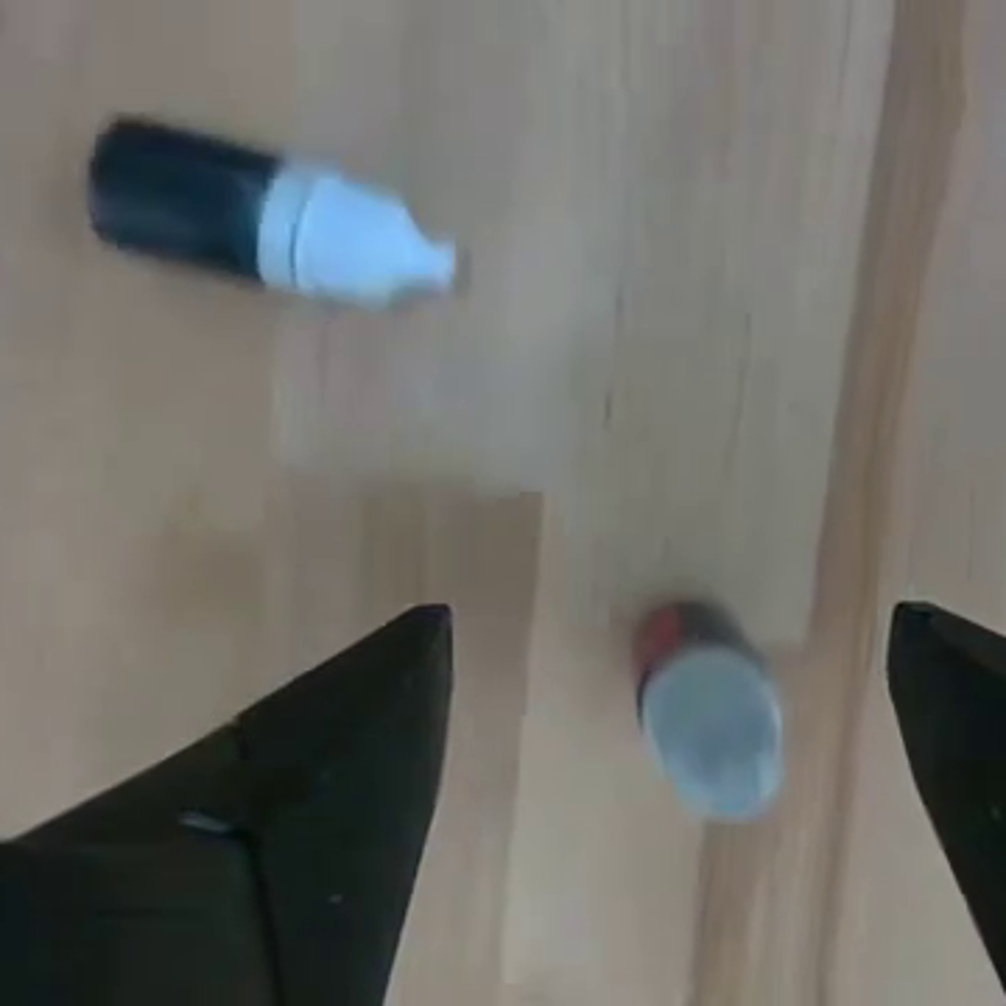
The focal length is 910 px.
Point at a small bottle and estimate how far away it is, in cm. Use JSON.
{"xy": [208, 205], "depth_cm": 12.0}
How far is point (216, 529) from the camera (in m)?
0.143
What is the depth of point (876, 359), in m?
0.140
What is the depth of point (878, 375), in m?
0.141
